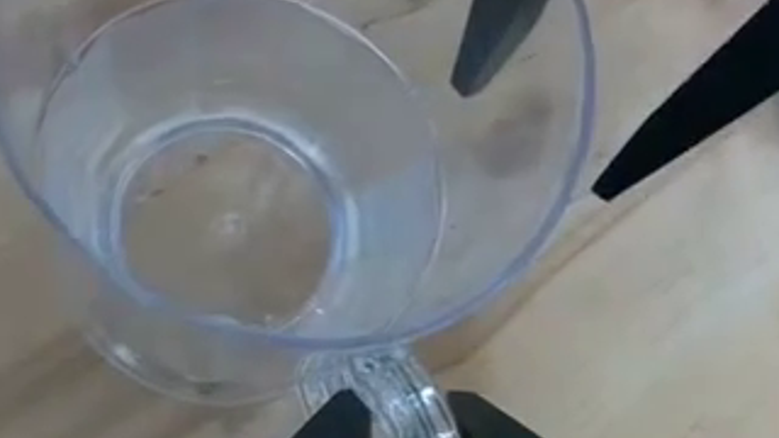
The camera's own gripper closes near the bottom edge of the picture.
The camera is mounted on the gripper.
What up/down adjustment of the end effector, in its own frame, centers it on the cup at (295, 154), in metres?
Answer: Move 0.023 metres up.
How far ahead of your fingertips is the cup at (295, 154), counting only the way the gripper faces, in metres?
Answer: It's 0.089 metres.
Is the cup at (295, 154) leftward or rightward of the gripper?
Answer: Hmm, left.
